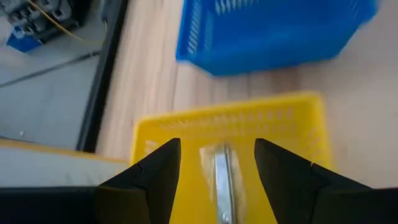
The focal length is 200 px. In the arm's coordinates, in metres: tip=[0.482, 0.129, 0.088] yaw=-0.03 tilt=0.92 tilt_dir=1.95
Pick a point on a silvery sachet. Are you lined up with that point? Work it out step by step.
Silvery sachet: pixel (220, 180)
Spot straight below the gripper: (258, 174)
Offset right in the picture ≈ -0.031 m
Offset up in the picture ≈ -0.005 m
Picture right, in the arm's axes = (cos(yaw), sin(yaw)) = (cos(-0.03), sin(-0.03)) = (1.000, -0.030)
Picture up, in the arm's axes = (-sin(yaw), cos(yaw)) = (0.030, 1.000)
Move = offset right × picture right + offset up × picture up = -0.031 × (1.000, -0.030) + (-0.005) × (0.030, 1.000) = (-0.031, -0.004) m
New position = tip + move = (0.482, 0.129) + (-0.031, -0.004) = (0.451, 0.125) m
Length of the move = √((-0.031)² + (-0.004)²) = 0.031 m
Lined up (within 0.02 m)? 0.031 ≥ 0.02, so no
